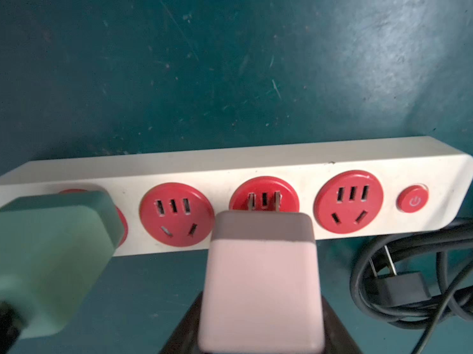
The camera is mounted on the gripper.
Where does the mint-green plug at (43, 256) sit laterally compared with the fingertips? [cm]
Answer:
Close to 6.9 cm to the left.
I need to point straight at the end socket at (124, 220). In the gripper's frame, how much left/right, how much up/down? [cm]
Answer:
Aligning the claw with the end socket at (124, 220) in the gripper frame takes 7.0 cm to the left and 2.4 cm up.
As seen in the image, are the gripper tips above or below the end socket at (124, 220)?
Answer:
The gripper tips appear below the end socket at (124, 220) in the image.
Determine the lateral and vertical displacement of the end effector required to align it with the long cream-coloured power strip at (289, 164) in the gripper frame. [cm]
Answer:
You'd move 1.3 cm to the right and 4.9 cm up.
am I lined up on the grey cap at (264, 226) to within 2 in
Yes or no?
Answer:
yes
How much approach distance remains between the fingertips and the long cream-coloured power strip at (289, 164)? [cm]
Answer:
Roughly 3.4 cm.
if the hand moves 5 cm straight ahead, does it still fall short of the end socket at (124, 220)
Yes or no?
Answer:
no
